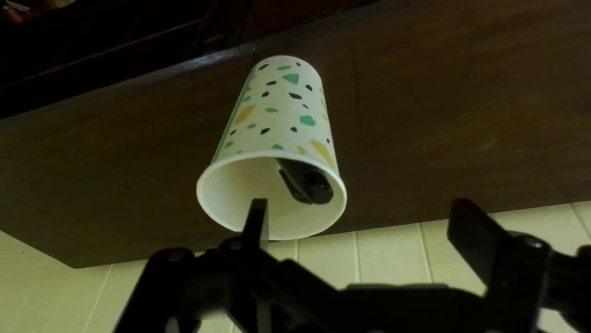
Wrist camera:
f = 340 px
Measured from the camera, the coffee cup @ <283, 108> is 202mm away.
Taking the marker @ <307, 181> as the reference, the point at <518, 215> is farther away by 218mm.
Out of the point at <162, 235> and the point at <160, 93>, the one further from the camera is the point at <162, 235>.
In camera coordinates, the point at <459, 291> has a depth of 95mm.
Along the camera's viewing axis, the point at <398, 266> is 422mm out.
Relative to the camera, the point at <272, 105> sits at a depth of 204mm.
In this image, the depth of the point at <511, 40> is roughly 235mm.
